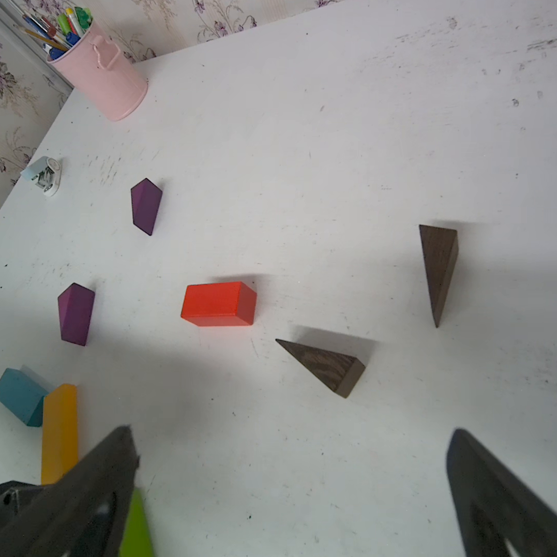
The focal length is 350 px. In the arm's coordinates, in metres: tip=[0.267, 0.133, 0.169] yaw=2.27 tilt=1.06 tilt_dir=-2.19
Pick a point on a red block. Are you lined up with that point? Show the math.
Red block: pixel (222, 302)
Spot straight below the gripper: (389, 464)
Error right in the picture: about -0.118 m
Error up in the picture: about 0.113 m
Picture right, in the arm's axes = (cos(yaw), sin(yaw)) = (cos(2.27), sin(2.27)) = (-0.644, 0.765)
Picture up, in the arm's axes = (-sin(yaw), cos(yaw)) = (-0.765, -0.644)
Move = error right * picture right + error up * picture up = -0.118 * (-0.644, 0.765) + 0.113 * (-0.765, -0.644) = (-0.010, -0.163) m
New position = tip + move = (0.267, 0.133) + (-0.010, -0.163) = (0.257, -0.030) m
Distance to move = sqrt((-0.010)^2 + (-0.163)^2) = 0.163 m
Lined up (within 0.02 m)? 0.163 >= 0.02, so no
